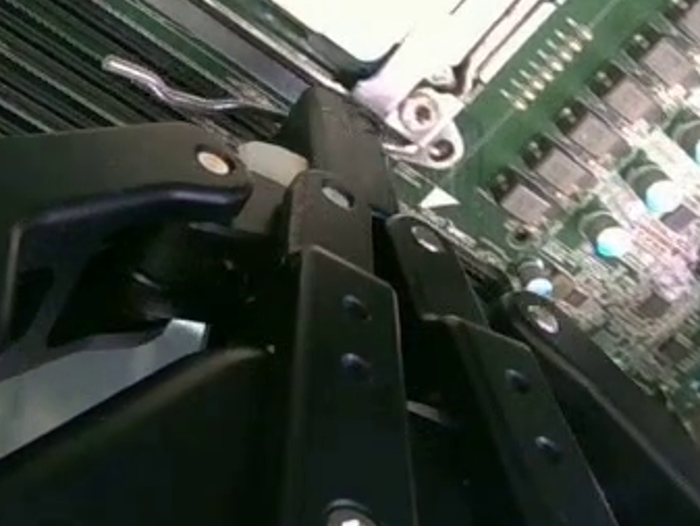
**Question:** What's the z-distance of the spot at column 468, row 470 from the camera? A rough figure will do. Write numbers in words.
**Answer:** eighty-eight millimetres

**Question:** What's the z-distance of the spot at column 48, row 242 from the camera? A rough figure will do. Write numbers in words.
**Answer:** eighty-seven millimetres

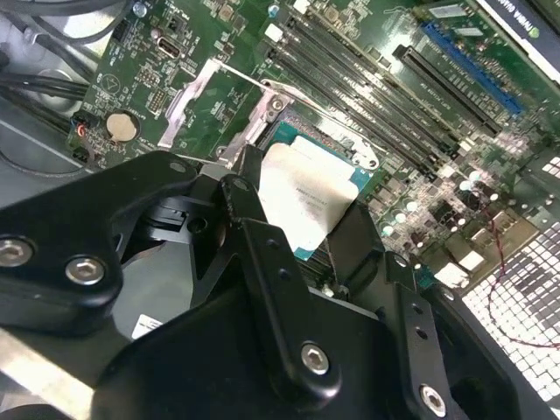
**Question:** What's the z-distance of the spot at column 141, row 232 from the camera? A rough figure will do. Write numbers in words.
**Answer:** one hundred one millimetres

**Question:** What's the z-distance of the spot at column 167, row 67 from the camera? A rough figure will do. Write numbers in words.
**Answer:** two hundred twenty-six millimetres

